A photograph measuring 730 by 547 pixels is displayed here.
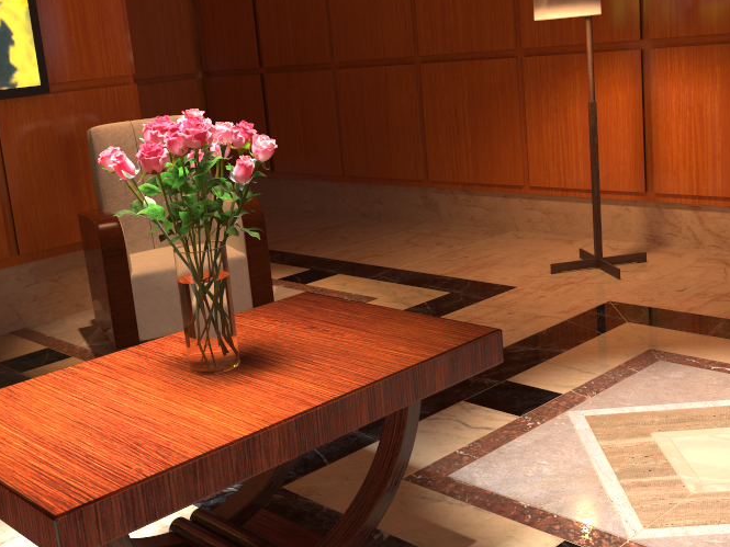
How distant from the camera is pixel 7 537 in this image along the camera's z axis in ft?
8.74

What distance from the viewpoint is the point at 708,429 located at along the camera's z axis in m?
2.97

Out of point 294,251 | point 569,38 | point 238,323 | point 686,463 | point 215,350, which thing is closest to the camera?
point 215,350

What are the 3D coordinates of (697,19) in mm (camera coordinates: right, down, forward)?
(1626, -1247, 4787)

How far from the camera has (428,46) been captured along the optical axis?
606 cm

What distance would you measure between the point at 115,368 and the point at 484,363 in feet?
2.87

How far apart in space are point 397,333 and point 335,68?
4.65 m

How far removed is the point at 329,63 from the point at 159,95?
5.26 feet

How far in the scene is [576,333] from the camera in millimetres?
3949

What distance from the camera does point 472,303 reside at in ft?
14.8

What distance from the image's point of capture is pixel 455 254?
5.49 meters

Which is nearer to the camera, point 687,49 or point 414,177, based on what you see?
point 687,49

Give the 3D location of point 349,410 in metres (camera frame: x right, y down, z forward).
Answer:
(-0.03, 0.28, 2.02)

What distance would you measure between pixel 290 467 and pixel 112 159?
997 mm

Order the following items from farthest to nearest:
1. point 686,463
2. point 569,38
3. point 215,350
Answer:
point 569,38
point 686,463
point 215,350

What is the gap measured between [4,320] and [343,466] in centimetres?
247

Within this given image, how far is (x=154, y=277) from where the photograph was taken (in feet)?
13.7

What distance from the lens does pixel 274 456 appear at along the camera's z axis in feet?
6.20

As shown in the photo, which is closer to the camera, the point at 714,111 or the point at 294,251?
the point at 714,111

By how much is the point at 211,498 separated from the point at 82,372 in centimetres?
68

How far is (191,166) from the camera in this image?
2.23 m

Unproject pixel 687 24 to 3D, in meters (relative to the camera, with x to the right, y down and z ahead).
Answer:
(1.59, -1.23, 4.83)
